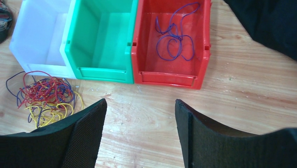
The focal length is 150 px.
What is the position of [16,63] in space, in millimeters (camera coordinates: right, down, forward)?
(-327, -49, 373)

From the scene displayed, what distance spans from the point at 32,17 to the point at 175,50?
0.309m

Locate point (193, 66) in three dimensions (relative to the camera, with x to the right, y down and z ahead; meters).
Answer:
(0.091, -0.033, 0.299)

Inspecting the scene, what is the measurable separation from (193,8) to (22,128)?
0.455 m

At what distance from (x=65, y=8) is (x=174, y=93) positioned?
1.066ft

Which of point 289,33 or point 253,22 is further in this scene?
point 253,22

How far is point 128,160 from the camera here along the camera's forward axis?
287mm

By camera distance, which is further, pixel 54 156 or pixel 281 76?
pixel 281 76

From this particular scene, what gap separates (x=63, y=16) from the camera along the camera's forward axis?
37.5cm

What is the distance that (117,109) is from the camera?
310 mm

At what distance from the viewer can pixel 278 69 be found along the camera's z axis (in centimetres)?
27.7

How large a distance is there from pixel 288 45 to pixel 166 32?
8.31 inches

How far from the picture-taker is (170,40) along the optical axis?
0.318 meters

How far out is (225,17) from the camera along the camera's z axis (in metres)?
0.312

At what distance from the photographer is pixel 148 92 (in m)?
0.307

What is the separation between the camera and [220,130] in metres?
0.071

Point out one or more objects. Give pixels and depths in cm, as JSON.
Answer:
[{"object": "red bin", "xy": [201, 56], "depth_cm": 23.6}]

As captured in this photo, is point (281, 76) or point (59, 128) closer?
point (59, 128)
